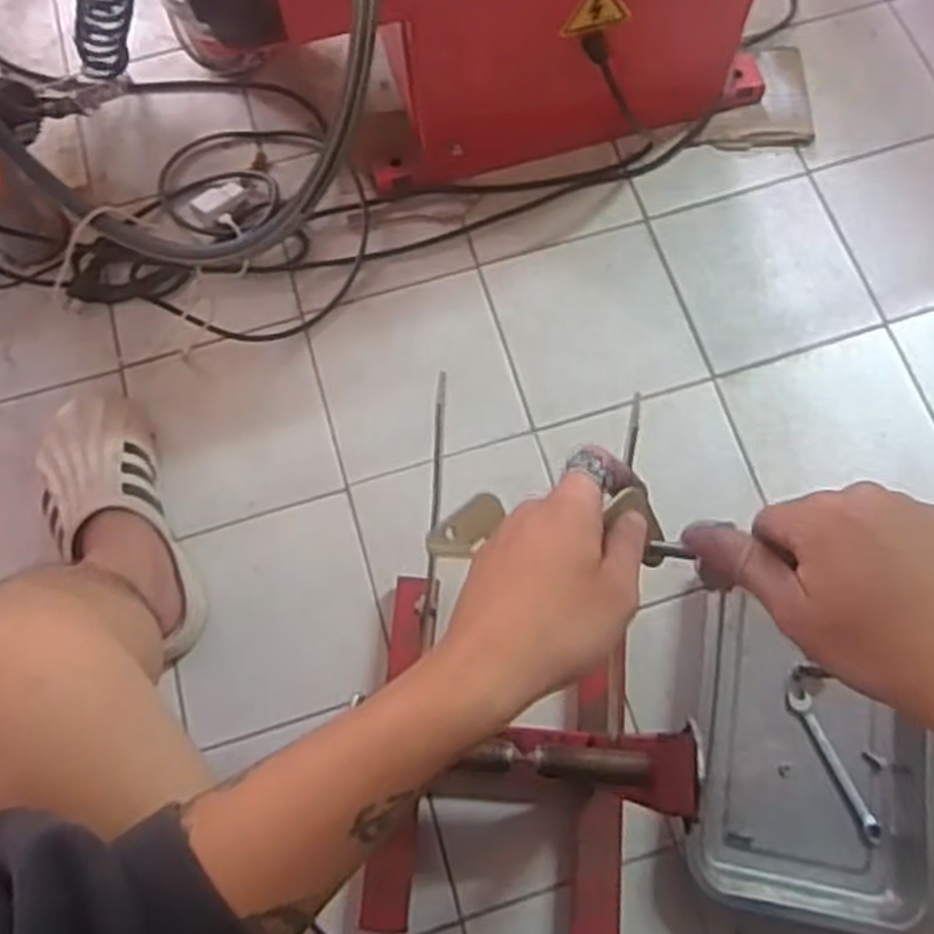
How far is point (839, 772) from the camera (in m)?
0.846
